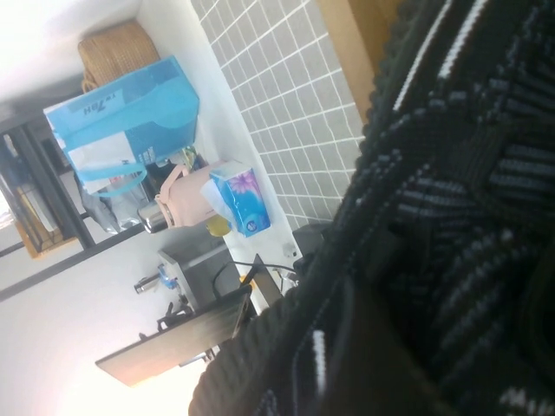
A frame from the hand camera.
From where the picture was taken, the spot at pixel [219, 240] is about 357 cm away.
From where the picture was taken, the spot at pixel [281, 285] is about 119 cm away.
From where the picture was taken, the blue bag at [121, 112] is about 110 cm away.
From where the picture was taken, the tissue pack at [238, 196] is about 103 cm away.
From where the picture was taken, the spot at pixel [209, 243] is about 356 cm away.
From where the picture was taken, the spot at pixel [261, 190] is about 101 cm away.
